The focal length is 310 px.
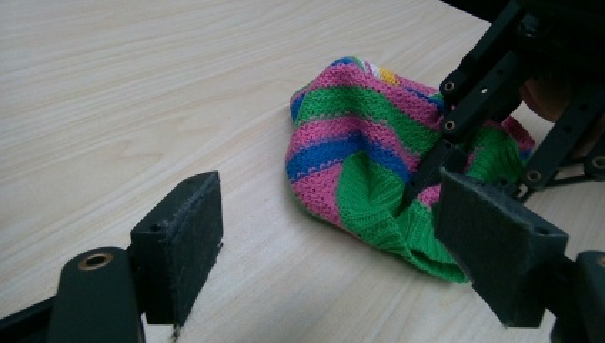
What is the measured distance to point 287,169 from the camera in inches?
6.87

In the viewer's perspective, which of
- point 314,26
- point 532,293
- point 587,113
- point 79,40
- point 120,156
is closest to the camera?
point 532,293

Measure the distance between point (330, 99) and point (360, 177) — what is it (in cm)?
5.0

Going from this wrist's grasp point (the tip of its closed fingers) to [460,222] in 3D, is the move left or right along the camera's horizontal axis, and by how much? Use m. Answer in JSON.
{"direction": "right", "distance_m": 0.033}

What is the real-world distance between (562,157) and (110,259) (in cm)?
16.6

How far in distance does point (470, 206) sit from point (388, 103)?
10.9 cm

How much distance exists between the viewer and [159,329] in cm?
11.6

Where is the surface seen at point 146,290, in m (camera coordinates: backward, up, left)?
(-0.068, -0.026, 0.035)

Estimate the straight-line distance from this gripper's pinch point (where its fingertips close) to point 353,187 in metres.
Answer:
0.060

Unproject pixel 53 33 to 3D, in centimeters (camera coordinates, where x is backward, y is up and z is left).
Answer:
(-25.6, 11.5, 20.8)

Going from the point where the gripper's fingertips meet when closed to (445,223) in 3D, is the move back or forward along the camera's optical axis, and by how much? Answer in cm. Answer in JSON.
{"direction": "back", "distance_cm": 2.4}

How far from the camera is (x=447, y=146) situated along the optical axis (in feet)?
0.544

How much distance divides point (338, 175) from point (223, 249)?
2.84 inches

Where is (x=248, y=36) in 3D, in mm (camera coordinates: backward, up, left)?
(-298, 130, 52)

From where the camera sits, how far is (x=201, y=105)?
0.740ft

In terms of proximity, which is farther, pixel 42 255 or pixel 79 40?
pixel 79 40

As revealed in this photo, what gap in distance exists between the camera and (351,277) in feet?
0.516

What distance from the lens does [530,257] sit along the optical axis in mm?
63

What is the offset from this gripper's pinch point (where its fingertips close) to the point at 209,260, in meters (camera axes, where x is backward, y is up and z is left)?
(0.027, -0.018, 0.036)

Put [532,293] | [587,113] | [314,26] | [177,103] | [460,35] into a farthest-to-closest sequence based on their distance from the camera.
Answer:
[460,35] → [314,26] → [177,103] → [587,113] → [532,293]

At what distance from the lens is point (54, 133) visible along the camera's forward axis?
0.622 feet

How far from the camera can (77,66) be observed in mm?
233

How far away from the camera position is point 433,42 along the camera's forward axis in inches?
13.64

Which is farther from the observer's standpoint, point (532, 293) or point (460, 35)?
point (460, 35)

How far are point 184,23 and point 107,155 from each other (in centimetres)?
17.5

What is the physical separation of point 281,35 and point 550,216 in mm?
270

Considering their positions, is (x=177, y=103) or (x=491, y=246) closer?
(x=491, y=246)
